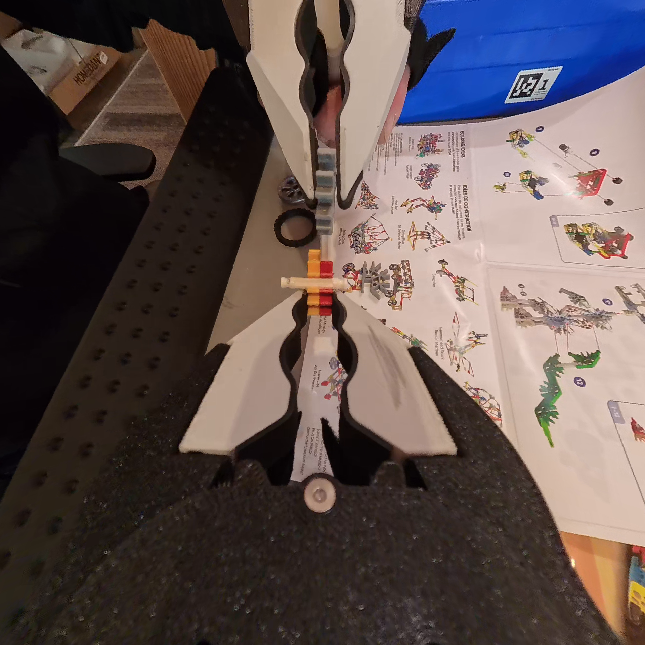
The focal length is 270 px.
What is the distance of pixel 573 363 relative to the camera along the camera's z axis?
18.8 cm

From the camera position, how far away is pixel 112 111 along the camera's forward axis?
1.692 m

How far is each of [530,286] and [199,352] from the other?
0.915 ft

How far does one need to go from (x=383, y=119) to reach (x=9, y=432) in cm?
34.6

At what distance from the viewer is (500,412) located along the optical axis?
0.593ft

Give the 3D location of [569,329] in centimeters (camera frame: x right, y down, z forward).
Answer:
(18.4, 0.5, 20.2)

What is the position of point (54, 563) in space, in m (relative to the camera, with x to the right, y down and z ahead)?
(-0.159, 0.144, 0.161)

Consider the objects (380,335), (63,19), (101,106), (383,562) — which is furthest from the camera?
(101,106)

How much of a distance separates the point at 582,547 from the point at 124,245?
0.453 m

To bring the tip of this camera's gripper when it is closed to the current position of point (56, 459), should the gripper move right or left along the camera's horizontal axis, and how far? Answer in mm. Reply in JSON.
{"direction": "left", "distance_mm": 181}

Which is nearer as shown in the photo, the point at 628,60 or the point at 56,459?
the point at 56,459

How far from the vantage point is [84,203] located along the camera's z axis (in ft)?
0.886

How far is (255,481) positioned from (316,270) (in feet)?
0.321

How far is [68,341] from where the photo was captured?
0.771ft

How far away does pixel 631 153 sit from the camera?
0.788 feet

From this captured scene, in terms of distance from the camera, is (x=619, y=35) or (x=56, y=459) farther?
(x=619, y=35)

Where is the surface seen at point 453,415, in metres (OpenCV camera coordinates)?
(0.035, 0.024, 0.072)

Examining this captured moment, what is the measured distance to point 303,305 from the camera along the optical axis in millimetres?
124

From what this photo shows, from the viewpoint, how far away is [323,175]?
100 mm

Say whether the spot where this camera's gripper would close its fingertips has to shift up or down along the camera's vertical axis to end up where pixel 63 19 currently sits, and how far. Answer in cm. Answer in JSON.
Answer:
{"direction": "up", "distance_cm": 27.4}

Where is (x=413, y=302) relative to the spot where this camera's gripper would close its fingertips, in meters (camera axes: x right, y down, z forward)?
(0.075, -0.002, 0.073)

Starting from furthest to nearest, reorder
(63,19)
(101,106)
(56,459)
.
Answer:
1. (101,106)
2. (63,19)
3. (56,459)

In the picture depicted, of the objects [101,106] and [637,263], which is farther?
[101,106]

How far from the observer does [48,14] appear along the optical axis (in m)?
0.254

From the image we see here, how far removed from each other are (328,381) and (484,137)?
0.314 m

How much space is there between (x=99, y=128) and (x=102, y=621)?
238.2 centimetres

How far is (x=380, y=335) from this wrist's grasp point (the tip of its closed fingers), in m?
0.059
